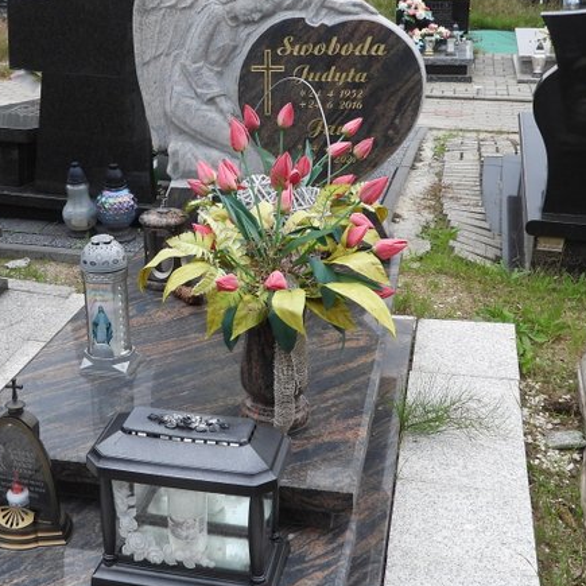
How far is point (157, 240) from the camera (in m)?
2.896
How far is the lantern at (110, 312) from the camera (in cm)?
239.5
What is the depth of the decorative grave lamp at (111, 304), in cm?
239.5
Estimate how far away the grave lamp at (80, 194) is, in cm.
403.2
